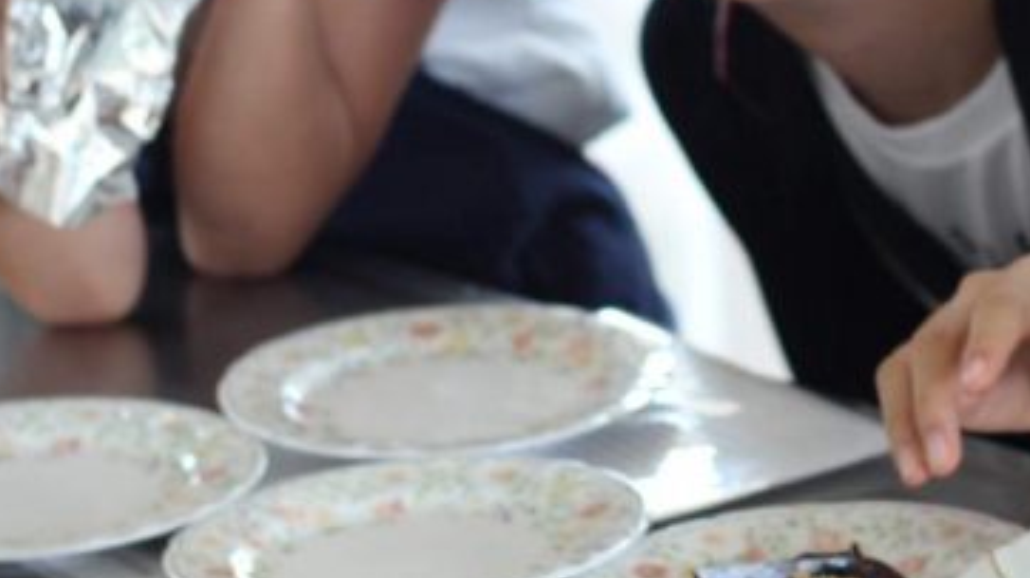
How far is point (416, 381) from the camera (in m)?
1.761
